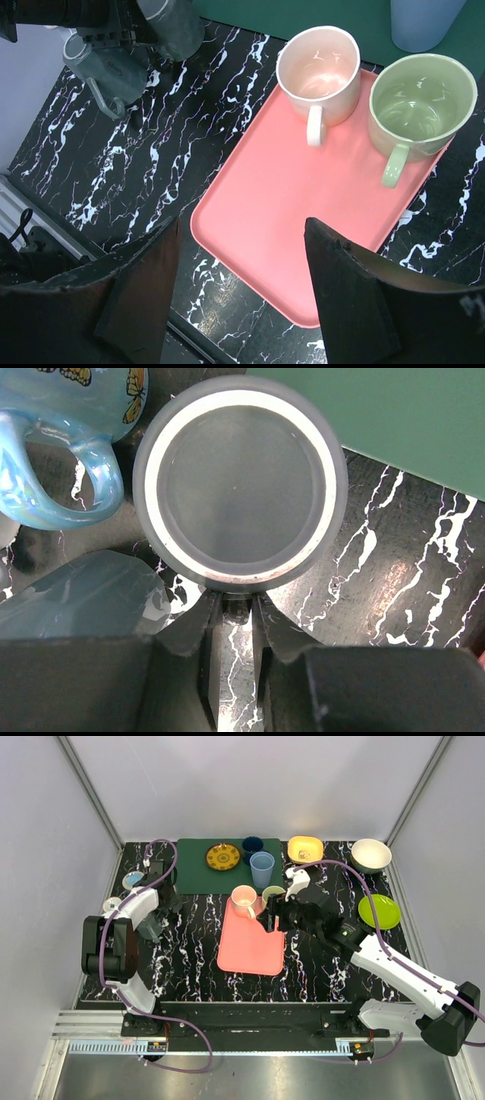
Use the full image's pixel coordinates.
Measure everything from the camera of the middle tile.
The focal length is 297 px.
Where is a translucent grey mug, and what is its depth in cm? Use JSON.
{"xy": [77, 594], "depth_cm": 13.8}
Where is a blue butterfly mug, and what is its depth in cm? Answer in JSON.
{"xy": [68, 436], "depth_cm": 14.7}
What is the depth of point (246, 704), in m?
0.234
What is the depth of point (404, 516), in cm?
19.8
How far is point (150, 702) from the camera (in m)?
0.045
